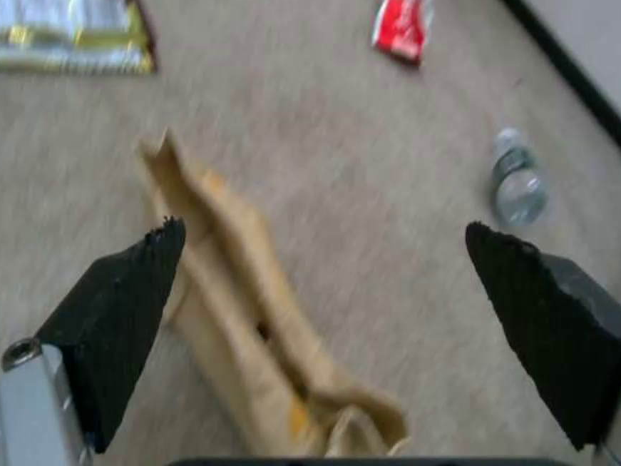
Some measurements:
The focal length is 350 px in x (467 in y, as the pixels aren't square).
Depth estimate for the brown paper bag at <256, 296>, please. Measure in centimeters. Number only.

19.7

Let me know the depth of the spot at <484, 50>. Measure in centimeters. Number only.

78.9

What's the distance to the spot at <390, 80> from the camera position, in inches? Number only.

19.9

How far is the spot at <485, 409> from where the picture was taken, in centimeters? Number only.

32.3

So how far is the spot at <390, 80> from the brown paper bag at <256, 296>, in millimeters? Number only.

393

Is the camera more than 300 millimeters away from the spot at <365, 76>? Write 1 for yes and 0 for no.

1

